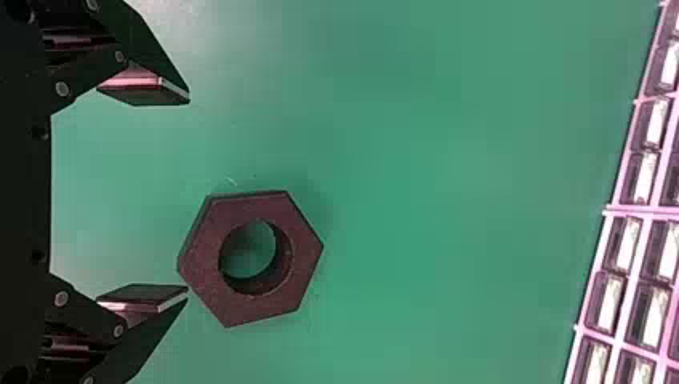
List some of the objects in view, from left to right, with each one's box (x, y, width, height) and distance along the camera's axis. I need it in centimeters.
dark brown hexagonal nut: [178, 190, 145, 138]; 24.0 cm
pink plastic grid tray: [564, 0, 115, 384]; 40.4 cm

